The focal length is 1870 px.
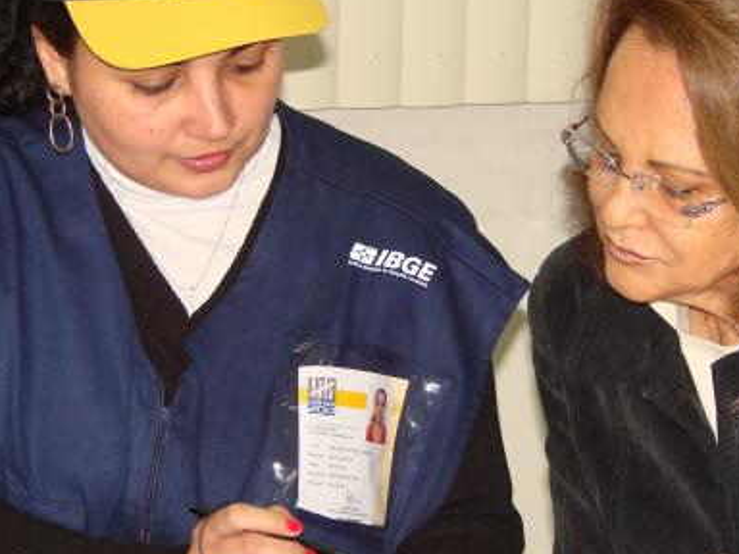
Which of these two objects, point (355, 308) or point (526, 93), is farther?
point (526, 93)

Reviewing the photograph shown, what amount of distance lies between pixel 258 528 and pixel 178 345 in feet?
1.25

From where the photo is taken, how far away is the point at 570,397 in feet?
7.39

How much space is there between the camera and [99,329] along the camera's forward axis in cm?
213

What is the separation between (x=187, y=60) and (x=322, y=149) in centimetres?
32

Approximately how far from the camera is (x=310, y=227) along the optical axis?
224cm

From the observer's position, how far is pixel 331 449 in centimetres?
213

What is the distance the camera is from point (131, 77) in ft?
6.69

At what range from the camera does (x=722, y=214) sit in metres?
2.00

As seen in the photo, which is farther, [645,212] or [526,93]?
[526,93]

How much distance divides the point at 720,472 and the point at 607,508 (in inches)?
6.2

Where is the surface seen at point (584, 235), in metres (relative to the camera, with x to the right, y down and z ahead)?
(0.26, -0.05, 2.30)

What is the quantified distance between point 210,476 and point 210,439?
4 cm

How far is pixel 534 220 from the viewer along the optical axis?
3.18 metres

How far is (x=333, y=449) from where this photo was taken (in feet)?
6.98

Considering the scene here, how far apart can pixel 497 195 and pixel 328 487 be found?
1133 millimetres

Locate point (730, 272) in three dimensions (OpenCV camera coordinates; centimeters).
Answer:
(40, -1, 209)

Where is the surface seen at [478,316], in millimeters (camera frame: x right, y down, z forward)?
(128, 47, 2210)

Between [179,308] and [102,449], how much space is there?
0.18 meters

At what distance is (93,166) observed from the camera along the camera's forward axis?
2.21m

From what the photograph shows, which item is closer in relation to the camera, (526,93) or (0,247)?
(0,247)
